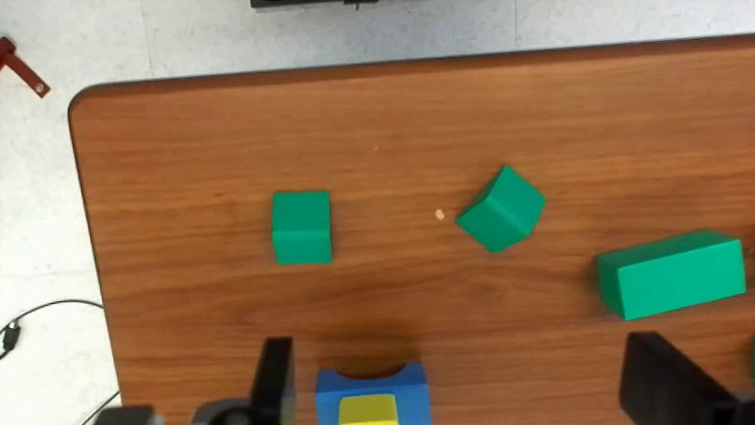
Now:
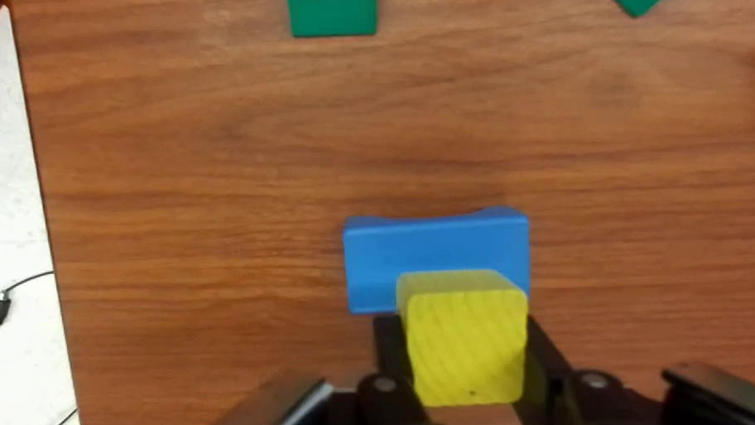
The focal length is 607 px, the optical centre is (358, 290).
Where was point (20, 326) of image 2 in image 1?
[30, 350]
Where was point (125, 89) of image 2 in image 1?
[169, 296]
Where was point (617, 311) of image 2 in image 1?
[493, 423]
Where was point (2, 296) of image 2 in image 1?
[13, 324]
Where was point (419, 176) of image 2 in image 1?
[361, 345]
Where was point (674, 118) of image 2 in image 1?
[522, 310]
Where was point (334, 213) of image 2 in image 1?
[307, 368]
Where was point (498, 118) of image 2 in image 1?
[411, 310]
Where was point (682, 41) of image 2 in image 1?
[524, 265]
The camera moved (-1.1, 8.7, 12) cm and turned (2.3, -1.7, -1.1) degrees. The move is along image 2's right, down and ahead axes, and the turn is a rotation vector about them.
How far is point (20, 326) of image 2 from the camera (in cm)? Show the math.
Match in image 1: (30, 350)
Lens distortion: small
Without the rotation = (30, 350) rotated by (-2.3, 1.7, 1.1) degrees = (50, 368)
Parallax in y = 368 - 326 = 42 px
Pixels from centre = 368 - 290 = 78 px
Depth = (focal length * move down - pixels from centre * move ahead) / parallax = (607 * 8.7 - 78 * 12) / 42 = (5280.9 - 936) / 42 = 4344.9 / 42 = 103.4 cm
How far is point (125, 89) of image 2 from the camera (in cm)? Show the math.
Match in image 1: (169, 296)
Lens distortion: small
Without the rotation = (169, 296) rotated by (-2.3, 1.7, 1.1) degrees = (188, 317)
Parallax in y = 317 - 89 = 228 px
Pixels from centre = 317 - 290 = 27 px
Depth = (focal length * move down - pixels from centre * move ahead) / parallax = (607 * 8.7 - 27 * 12) / 228 = (5280.9 - 324) / 228 = 4956.9 / 228 = 21.7 cm
